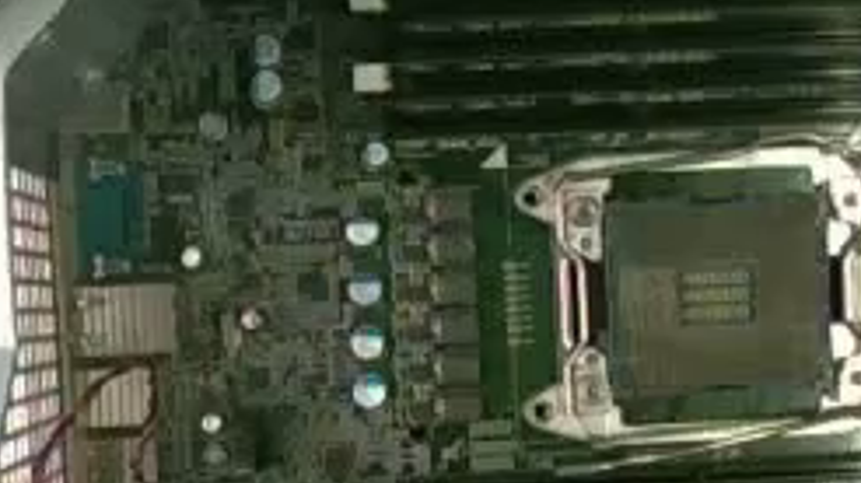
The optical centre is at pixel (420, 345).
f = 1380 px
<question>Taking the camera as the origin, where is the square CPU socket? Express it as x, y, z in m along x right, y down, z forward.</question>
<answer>[0.077, -0.023, 0.359]</answer>
